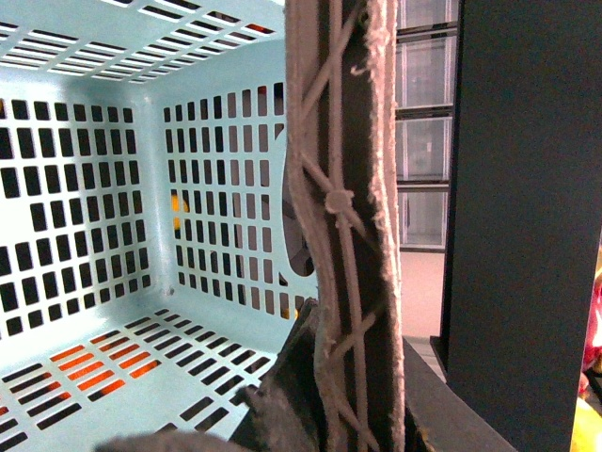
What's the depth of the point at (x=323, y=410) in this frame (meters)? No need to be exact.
0.07 m
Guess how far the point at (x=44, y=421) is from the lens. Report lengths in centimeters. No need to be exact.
24 cm
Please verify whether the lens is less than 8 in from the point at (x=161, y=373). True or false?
false
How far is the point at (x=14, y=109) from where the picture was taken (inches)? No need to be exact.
10 in
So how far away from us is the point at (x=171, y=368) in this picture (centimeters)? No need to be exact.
29 cm
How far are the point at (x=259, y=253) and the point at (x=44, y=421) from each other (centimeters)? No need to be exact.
18 cm
